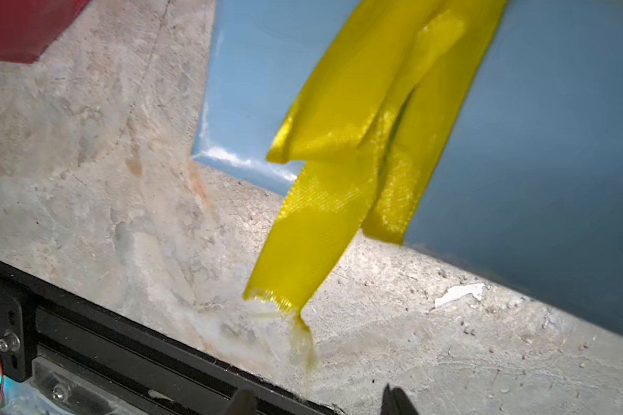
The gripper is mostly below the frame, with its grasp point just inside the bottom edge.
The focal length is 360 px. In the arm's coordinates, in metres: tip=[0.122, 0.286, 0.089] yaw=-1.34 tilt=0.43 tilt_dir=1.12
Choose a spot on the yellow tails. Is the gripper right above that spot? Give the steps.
Yellow tails: at (342, 138)
Spot straight below the gripper: (371, 282)
Offset right in the image ≈ 0.005 m, after correcting for the viewing angle (in raw pixels, the point is left of the landing spot)
Offset up in the image ≈ 0.067 m
Image right, in the arm's axes = (cos(yaw), sin(yaw)) = (cos(-1.34), sin(-1.34)) = (0.229, -0.973)
Image up, in the arm's axes = (-sin(yaw), cos(yaw)) = (0.973, 0.229)
Move = offset right × image right + offset up × image up = 0.005 × (0.229, -0.973) + 0.067 × (0.973, 0.229) = (0.066, 0.010) m
Goal = tip + move = (0.122, 0.286) + (0.066, 0.010) = (0.188, 0.296) m
Distance to move = √(0.066² + 0.010²) = 0.067 m
Lined up (within 0.02 m)? 0.067 ≥ 0.02, so no
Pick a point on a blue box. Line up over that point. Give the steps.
Blue box: at (617, 167)
Spot straight below the gripper: (371, 282)
Offset right in the image ≈ 0.061 m
Offset up in the image ≈ 0.062 m
Image right, in the arm's axes = (cos(yaw), sin(yaw)) = (cos(-1.34), sin(-1.34)) = (0.229, -0.973)
Image up, in the arm's axes = (-sin(yaw), cos(yaw)) = (0.973, 0.229)
Move = offset right × image right + offset up × image up = 0.061 × (0.229, -0.973) + 0.062 × (0.973, 0.229) = (0.074, -0.045) m
Goal = tip + move = (0.122, 0.286) + (0.074, -0.045) = (0.196, 0.241) m
Distance to move = √(0.074² + (-0.045)²) = 0.087 m
Lined up already (within 0.02 m)? 0.087 ≥ 0.02, so no
